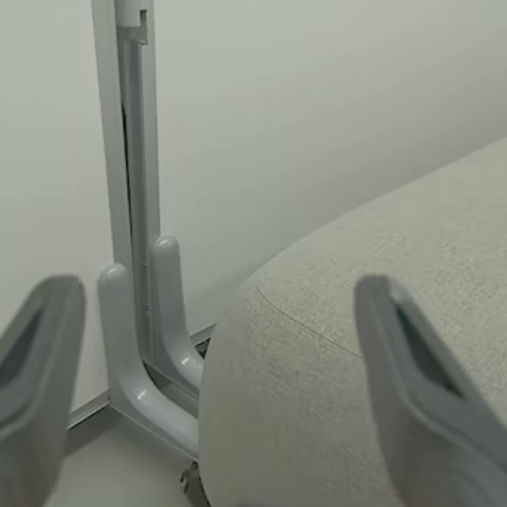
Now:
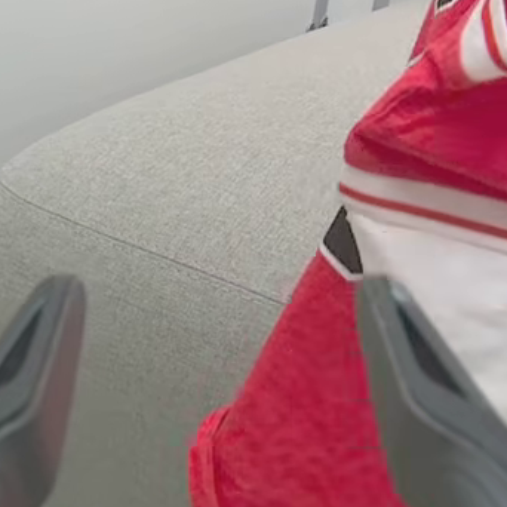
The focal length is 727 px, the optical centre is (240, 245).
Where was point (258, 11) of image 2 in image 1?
[487, 84]
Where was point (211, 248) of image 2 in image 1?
hidden
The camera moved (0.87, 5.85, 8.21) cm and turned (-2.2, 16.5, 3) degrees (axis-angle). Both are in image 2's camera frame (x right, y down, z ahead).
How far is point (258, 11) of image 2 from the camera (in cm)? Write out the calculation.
Same point in image 1: (487, 84)
Lens distortion: small
Without the rotation = (487, 84) rotated by (2.2, -16.5, -3) degrees = (261, 56)
Shift in y = 56 - 11 = 45 px
Pixels from centre = 56 - 245 = -189 px
Depth = (focal length · move down - pixels from centre · move ahead) / shift = (727 · 5.85 - (-189) · 8.21) / 45 = (4252.95 - (-1551.69)) / 45 = 5804.64 / 45 = 129.0 cm
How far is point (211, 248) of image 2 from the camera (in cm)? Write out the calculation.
Same point in image 1: hidden, so can't triangulate
Depth ≈ 39.9 cm
